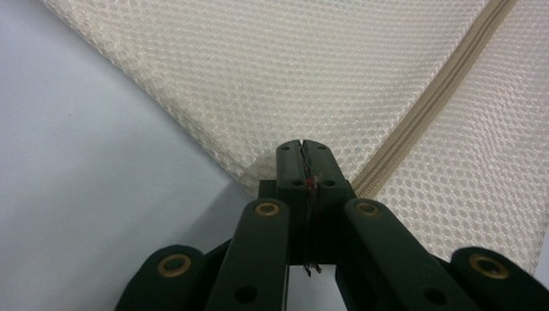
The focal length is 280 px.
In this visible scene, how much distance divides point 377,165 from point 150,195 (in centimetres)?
9.3

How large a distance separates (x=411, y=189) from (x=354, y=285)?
0.067 meters

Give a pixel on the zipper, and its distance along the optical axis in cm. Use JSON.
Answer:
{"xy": [434, 83], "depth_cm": 14.5}

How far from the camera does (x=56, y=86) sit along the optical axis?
113mm

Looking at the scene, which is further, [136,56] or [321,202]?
[136,56]

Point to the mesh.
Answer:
(291,78)

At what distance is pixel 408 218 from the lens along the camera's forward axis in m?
0.108

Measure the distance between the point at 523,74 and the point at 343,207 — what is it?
0.537 feet

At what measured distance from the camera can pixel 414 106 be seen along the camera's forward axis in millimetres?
138

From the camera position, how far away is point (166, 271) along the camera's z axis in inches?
2.23

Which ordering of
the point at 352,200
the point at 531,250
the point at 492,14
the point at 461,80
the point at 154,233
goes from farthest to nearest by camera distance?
the point at 492,14 > the point at 461,80 > the point at 531,250 > the point at 154,233 > the point at 352,200

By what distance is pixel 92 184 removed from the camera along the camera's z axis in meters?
0.102

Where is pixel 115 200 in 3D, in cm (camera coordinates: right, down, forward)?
(-5.8, 1.6, 10.2)

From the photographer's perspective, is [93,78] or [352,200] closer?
[352,200]

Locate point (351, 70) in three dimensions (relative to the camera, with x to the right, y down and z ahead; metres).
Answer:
(0.038, -0.042, 0.139)

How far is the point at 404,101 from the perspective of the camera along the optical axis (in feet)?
0.451

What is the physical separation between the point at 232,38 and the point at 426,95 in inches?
3.95

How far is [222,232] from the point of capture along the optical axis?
104mm

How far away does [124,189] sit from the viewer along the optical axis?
0.103 metres
